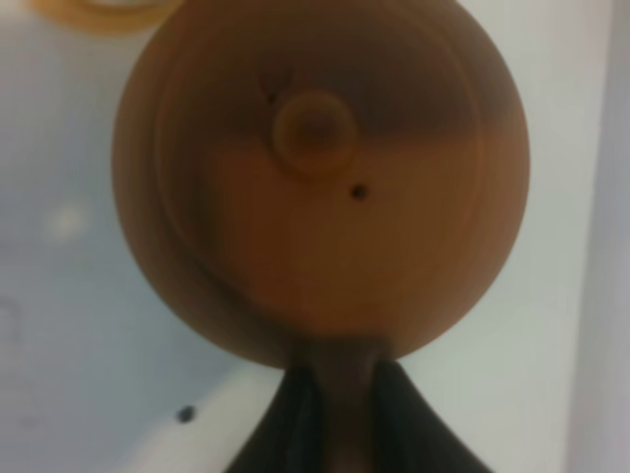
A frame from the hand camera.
Which is further into the scene, pixel (11, 274) or pixel (125, 396)? Tell me briefly.
From the camera's viewpoint, the farther of pixel (11, 274) and pixel (125, 396) is pixel (125, 396).

Which one is more distant from the lens: pixel (58, 276) or pixel (136, 442)? Tell me briefly.
Of pixel (58, 276) and pixel (136, 442), the more remote from the camera is pixel (136, 442).

please estimate depth for pixel (191, 409)
Tell me briefly.
From where the picture was taken, pixel (191, 409) is about 22 cm away.

Hey, which is nearer the camera, pixel (110, 110) or pixel (227, 395)? Tell me briefly.
Comparing pixel (110, 110) with pixel (227, 395), the nearer to the camera is pixel (110, 110).

